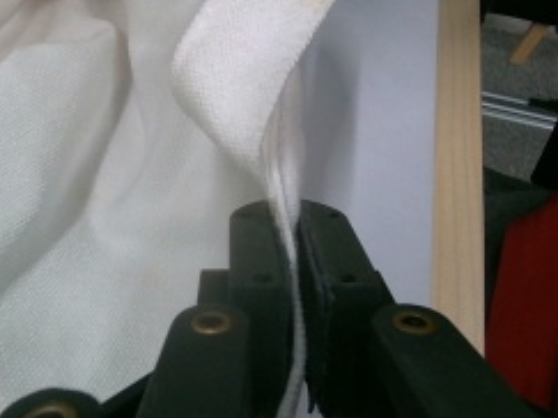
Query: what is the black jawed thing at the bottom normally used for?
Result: gripping and holding things
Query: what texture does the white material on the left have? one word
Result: woven
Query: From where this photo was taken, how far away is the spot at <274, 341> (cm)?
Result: 7.8 cm
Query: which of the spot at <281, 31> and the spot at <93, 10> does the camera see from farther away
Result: the spot at <93, 10>
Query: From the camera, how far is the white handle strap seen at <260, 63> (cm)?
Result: 11.6 cm
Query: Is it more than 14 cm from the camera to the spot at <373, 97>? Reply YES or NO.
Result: YES
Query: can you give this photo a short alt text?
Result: a black gripper pinches a white fabric strap above a pale surface with a wooden edge.
